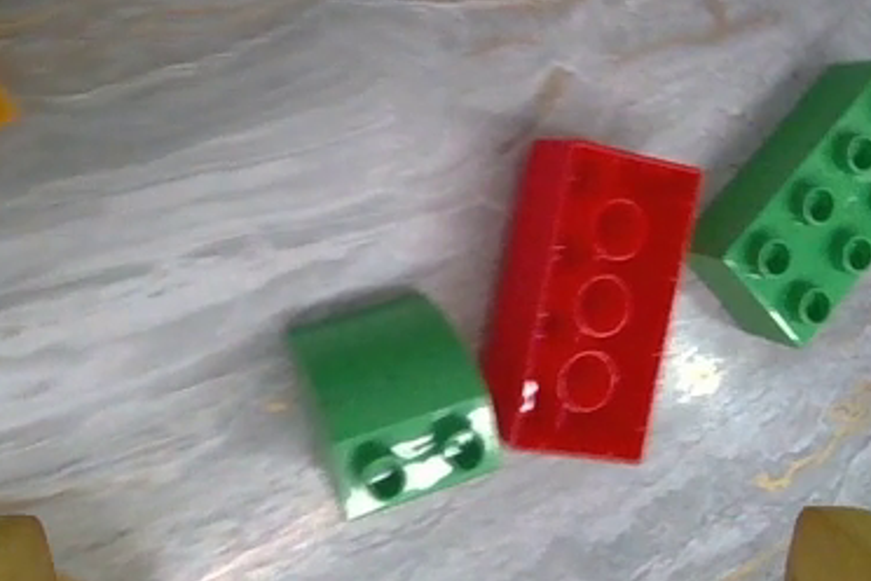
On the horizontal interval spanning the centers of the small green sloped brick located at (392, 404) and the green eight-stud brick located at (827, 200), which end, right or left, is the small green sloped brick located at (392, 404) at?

left

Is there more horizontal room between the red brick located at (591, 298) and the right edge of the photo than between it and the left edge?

no

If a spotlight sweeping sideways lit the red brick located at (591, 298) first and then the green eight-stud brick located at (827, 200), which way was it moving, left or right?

right

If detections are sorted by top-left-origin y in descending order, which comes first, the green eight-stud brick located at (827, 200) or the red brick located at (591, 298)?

the red brick

